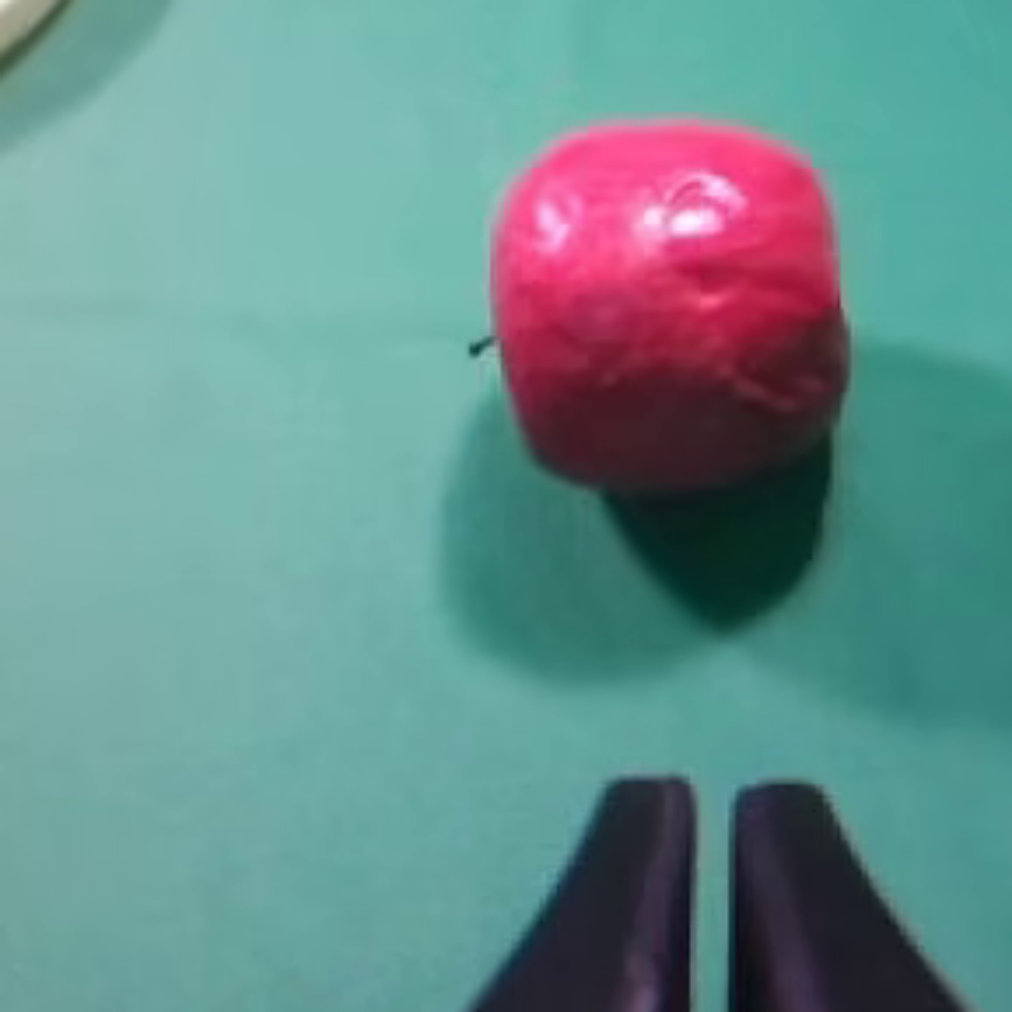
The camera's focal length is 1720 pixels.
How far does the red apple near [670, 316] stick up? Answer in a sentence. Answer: As it sits, the red apple near [670, 316] is 0.077 meters tall.
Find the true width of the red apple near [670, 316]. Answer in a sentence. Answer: The true width of the red apple near [670, 316] is 0.066 meters.
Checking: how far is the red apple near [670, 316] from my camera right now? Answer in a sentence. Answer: From the viewpoint of this photo, the red apple near [670, 316] is 0.318 meters away.
